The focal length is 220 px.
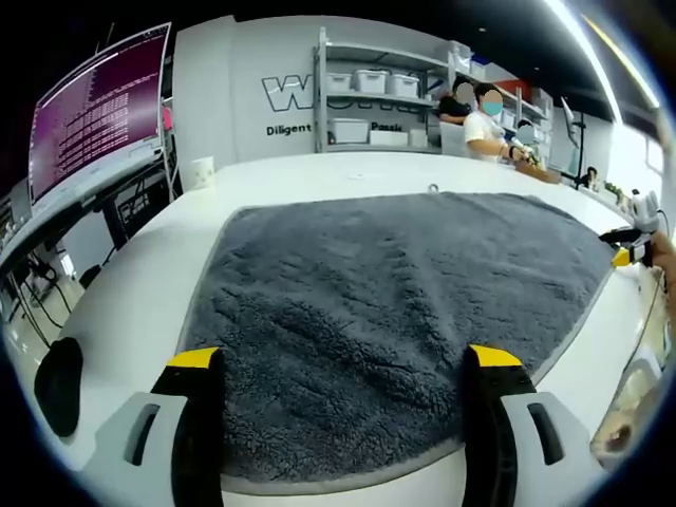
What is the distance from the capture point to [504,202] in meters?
0.366

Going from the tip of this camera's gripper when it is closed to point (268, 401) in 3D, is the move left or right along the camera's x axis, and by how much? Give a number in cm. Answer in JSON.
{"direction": "left", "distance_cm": 3.3}

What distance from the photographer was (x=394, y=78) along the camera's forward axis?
5.659 feet

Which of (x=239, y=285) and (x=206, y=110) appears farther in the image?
(x=206, y=110)

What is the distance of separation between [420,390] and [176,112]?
2.873 m

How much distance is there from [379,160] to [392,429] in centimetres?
83.5

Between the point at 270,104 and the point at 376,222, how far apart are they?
2610 millimetres

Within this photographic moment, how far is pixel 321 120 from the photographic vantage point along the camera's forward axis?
183.2 centimetres

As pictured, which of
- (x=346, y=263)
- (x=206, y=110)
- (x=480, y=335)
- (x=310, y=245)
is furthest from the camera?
(x=206, y=110)

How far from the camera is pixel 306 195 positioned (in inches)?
14.76

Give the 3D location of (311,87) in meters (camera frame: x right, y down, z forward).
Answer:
(-0.371, -1.948, 2.080)

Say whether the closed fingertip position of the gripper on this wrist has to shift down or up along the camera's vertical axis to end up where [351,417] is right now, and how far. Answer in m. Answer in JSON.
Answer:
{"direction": "down", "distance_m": 0.024}

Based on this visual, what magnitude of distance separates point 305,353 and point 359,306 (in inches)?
1.94

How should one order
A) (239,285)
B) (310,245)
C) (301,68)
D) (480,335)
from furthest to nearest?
1. (301,68)
2. (310,245)
3. (239,285)
4. (480,335)

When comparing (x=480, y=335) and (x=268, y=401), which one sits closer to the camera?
(x=268, y=401)

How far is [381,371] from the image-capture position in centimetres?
10.3

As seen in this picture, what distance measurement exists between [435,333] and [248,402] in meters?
0.112

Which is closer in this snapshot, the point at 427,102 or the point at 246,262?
the point at 246,262

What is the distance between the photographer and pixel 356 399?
0.090 metres

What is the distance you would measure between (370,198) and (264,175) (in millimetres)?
371

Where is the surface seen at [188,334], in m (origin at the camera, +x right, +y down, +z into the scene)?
(-0.108, 0.057, 0.121)

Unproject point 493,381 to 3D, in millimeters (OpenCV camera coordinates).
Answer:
(62, 52, 64)

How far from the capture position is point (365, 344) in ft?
0.389

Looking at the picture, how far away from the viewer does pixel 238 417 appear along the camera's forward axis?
74 millimetres

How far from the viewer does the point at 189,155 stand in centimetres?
187.6

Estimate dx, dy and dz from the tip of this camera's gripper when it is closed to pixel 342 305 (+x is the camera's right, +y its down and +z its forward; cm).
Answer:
(0.3, -1.5, 2.3)

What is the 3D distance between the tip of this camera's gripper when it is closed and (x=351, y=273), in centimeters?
6.6
